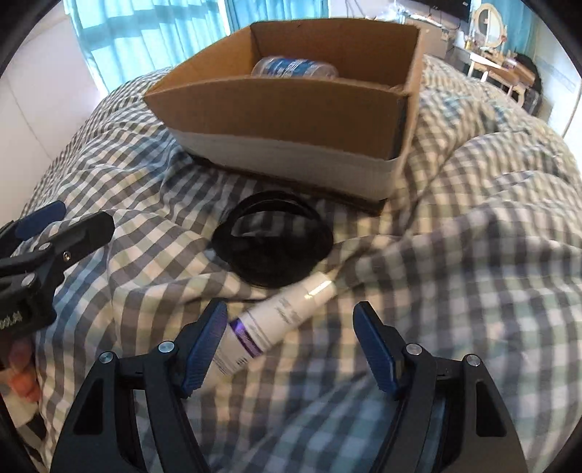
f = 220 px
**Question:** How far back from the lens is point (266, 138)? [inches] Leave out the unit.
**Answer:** 5.2

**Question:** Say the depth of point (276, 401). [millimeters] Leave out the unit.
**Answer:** 115

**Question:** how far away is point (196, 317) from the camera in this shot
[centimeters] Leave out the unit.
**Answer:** 11.9

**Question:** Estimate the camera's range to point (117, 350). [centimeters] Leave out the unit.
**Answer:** 9.0

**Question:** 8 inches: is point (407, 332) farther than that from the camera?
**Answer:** no

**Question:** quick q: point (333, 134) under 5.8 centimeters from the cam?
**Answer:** no

